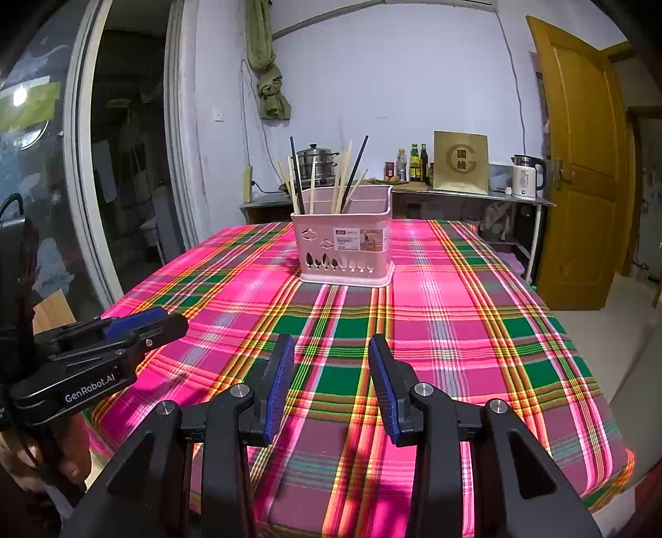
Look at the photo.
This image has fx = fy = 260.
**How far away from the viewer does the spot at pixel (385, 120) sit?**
1.441 metres

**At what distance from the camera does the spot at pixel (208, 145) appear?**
1.145 metres

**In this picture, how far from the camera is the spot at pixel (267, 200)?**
1.485 metres

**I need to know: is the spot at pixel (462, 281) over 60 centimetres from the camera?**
nope

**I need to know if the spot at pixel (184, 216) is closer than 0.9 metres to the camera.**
nope

